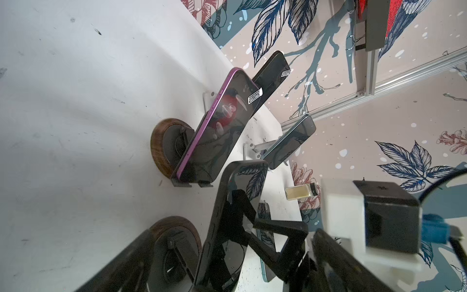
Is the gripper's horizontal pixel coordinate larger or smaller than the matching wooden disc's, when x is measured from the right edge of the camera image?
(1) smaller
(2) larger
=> 1
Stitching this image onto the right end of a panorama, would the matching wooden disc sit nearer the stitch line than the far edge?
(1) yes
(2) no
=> 1
